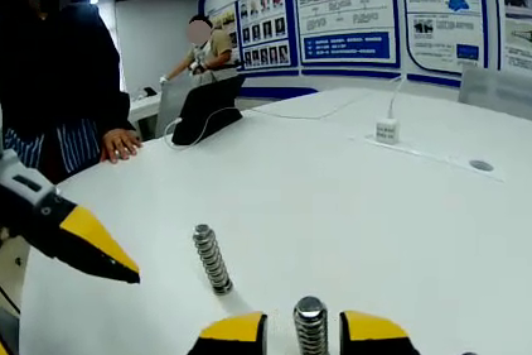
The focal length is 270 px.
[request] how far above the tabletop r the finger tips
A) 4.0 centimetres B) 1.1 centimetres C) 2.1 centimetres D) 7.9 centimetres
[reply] A) 4.0 centimetres
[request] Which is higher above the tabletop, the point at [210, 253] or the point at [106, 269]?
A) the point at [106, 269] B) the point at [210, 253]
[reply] A) the point at [106, 269]
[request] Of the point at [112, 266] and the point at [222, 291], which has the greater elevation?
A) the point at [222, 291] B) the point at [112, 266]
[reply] B) the point at [112, 266]
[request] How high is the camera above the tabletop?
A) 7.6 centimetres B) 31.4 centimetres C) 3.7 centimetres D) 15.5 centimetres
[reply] D) 15.5 centimetres
